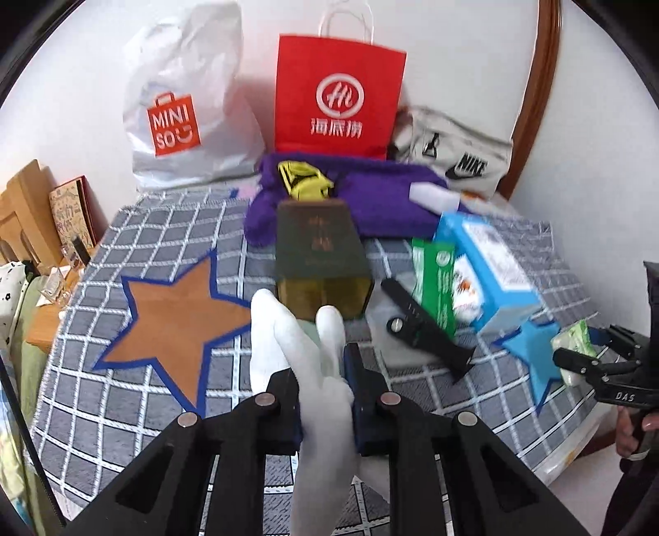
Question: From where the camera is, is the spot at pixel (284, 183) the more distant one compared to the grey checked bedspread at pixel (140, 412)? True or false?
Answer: True.

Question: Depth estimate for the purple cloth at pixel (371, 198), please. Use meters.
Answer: 0.396 meters.

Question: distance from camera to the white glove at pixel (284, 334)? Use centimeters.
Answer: 10.2 centimeters.

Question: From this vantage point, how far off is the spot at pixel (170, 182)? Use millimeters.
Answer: 358 millimeters.

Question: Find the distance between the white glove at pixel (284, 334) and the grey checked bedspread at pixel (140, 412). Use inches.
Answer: 6.6 inches.

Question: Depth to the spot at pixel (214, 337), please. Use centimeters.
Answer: 20.9 centimeters.

